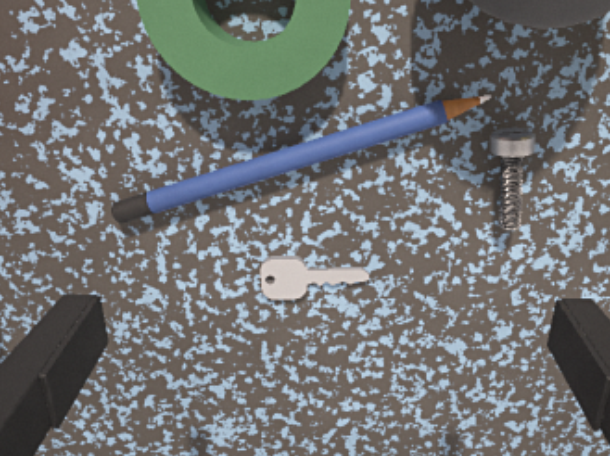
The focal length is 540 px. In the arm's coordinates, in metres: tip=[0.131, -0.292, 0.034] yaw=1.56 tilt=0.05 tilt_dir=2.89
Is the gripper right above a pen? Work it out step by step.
Pen: at (292, 158)
Going straight down, the gripper lands at: (328, 179)
Offset right in the picture ≈ -0.013 m
Offset up in the picture ≈ 0.011 m
Picture right, in the arm's axes = (cos(yaw), sin(yaw)) = (cos(1.56), sin(1.56)) = (0.011, 1.000)
Picture up, in the arm's axes = (-sin(yaw), cos(yaw)) = (-1.000, 0.011)
Move = offset right · picture right + offset up · picture up = -0.013 · (0.011, 1.000) + 0.011 · (-1.000, 0.011) = (-0.011, -0.013) m
Goal = tip + move = (0.131, -0.292) + (-0.011, -0.013) = (0.120, -0.305) m
Distance to move = √((-0.011)² + (-0.013)²) = 0.017 m
Lined up (within 0.02 m)? 0.017 < 0.02, so yes
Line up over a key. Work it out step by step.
Key: at (299, 277)
Going straight down, the gripper lands at: (328, 179)
Offset right in the picture ≈ -0.012 m
Offset up in the picture ≈ -0.040 m
Picture right, in the arm's axes = (cos(yaw), sin(yaw)) = (cos(1.56), sin(1.56)) = (0.011, 1.000)
Picture up, in the arm's axes = (-sin(yaw), cos(yaw)) = (-1.000, 0.011)
Move = offset right · picture right + offset up · picture up = -0.012 · (0.011, 1.000) + (-0.040) · (-1.000, 0.011) = (0.040, -0.012) m
Goal = tip + move = (0.131, -0.292) + (0.040, -0.012) = (0.171, -0.304) m
Distance to move = √(0.040² + (-0.012)²) = 0.042 m
Lined up before the move (within 0.02 m)? 0.042 ≥ 0.02, so no
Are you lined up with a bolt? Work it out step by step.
Bolt: at (512, 171)
Going straight down, the gripper lands at: (328, 179)
Offset right in the picture ≈ 0.067 m
Offset up in the picture ≈ 0.008 m
Picture right, in the arm's axes = (cos(yaw), sin(yaw)) = (cos(1.56), sin(1.56)) = (0.011, 1.000)
Picture up, in the arm's axes = (-sin(yaw), cos(yaw)) = (-1.000, 0.011)
Move = offset right · picture right + offset up · picture up = 0.067 · (0.011, 1.000) + 0.008 · (-1.000, 0.011) = (-0.007, 0.067) m
Goal = tip + move = (0.131, -0.292) + (-0.007, 0.067) = (0.124, -0.225) m
Distance to move = √((-0.007)² + 0.067²) = 0.067 m
Lined up (within 0.02 m)? 0.067 ≥ 0.02, so no
